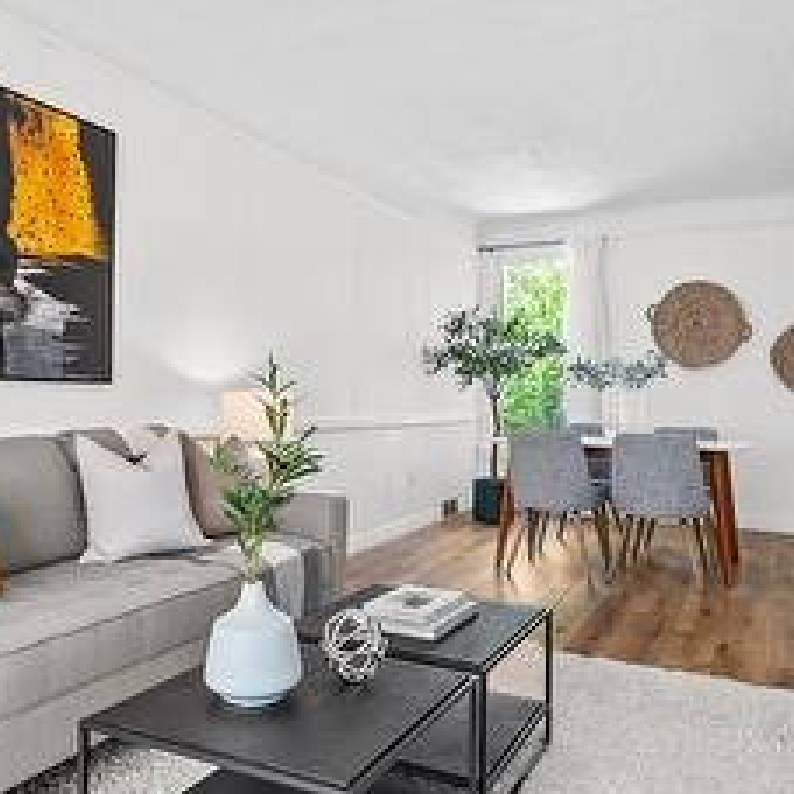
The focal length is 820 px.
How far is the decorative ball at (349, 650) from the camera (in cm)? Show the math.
Edge pixels: (352, 607), (352, 684)
Physical size: about 16.1 cm
Size in pixels = 684 - 607 = 77 px
Distance = focal length * physical size / size in pixels = 820 * 16.1 / 77 = 171.5 cm
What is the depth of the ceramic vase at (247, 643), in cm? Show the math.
Edge pixels: (253, 578), (253, 709)
Physical size: about 24.0 cm
Size in pixels = 709 - 578 = 131 px
Distance = focal length * physical size / size in pixels = 820 * 24.0 / 131 = 150.2 cm
